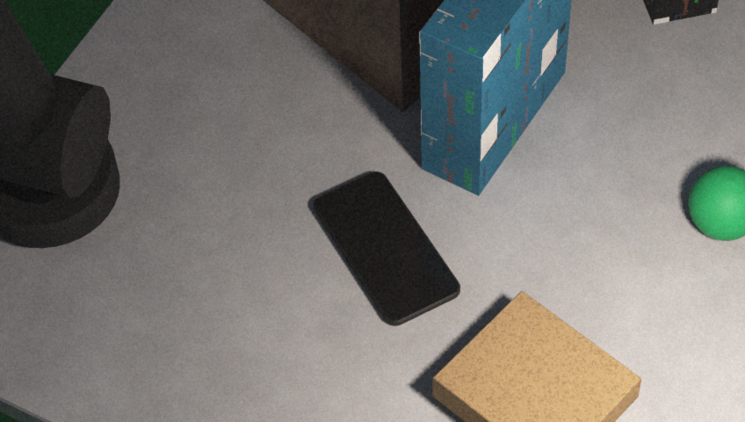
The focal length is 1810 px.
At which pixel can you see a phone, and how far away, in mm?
[386, 248], 1626 mm

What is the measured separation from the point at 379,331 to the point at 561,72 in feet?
1.083

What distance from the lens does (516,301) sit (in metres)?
1.560

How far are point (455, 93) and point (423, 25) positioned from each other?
0.750 ft

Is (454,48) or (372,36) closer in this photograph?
(454,48)

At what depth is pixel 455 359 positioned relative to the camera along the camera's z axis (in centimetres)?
152.9

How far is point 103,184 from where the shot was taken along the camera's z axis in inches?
64.71

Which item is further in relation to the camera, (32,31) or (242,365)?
(32,31)

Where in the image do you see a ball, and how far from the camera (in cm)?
[719, 203], 158.0 cm

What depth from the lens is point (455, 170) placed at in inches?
65.09

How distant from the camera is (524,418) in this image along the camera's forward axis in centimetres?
149.5

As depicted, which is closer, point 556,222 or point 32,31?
point 556,222

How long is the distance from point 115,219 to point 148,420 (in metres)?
0.214

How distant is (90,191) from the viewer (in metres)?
1.640

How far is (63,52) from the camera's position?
106.86 inches

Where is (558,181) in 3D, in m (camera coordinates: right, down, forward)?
(0.172, -0.027, 1.672)

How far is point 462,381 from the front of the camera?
59.71 inches

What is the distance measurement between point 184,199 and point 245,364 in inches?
7.40

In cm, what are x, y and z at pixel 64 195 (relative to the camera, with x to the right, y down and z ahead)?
(-27.0, -1.3, 158.6)
